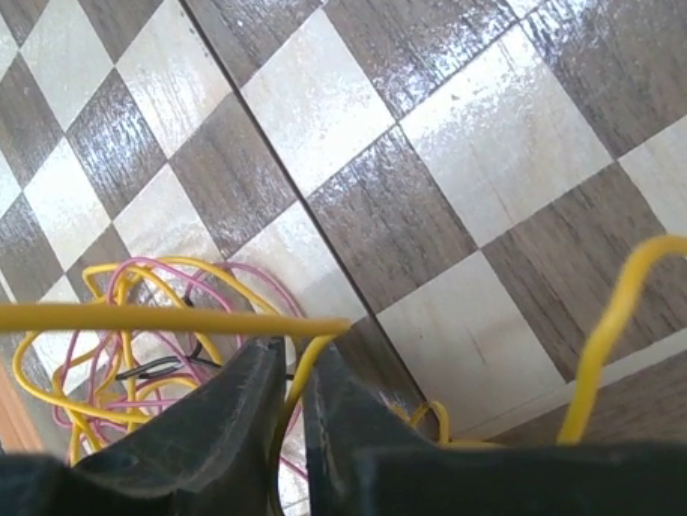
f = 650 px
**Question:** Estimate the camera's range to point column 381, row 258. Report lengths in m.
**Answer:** Its depth is about 0.140 m.

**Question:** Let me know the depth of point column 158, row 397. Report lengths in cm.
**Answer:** Its depth is about 18.0 cm.

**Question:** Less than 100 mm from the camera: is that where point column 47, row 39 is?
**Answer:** no

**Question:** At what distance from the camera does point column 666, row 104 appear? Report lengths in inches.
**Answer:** That's 4.3 in.

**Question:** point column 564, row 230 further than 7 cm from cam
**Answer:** yes

